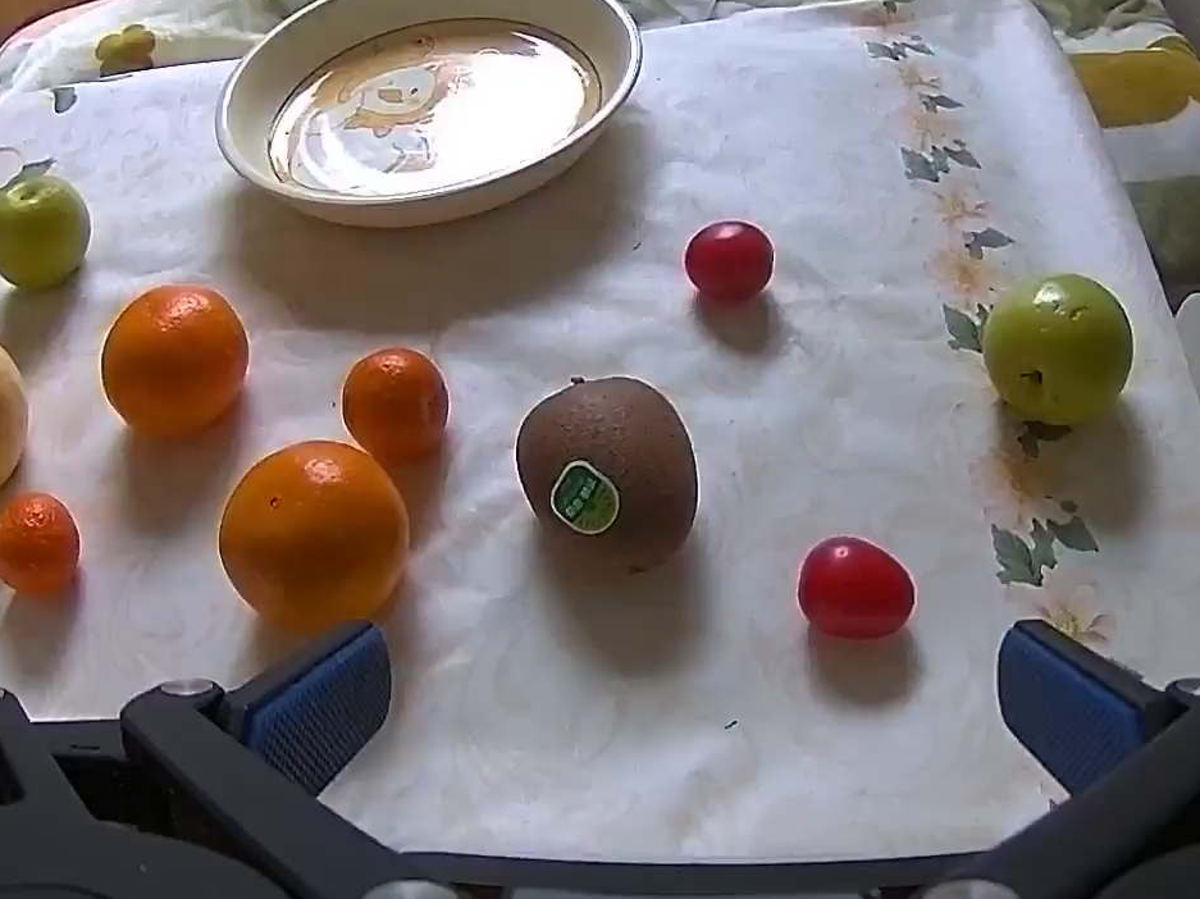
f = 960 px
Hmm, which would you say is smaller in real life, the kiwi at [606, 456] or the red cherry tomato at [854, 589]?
the red cherry tomato
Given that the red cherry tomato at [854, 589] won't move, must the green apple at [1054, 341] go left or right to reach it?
left
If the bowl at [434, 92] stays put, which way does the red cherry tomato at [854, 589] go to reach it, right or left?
left
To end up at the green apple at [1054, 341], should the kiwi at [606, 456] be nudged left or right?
right
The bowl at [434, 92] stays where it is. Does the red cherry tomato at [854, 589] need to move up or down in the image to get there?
up
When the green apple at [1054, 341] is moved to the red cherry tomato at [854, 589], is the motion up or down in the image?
down
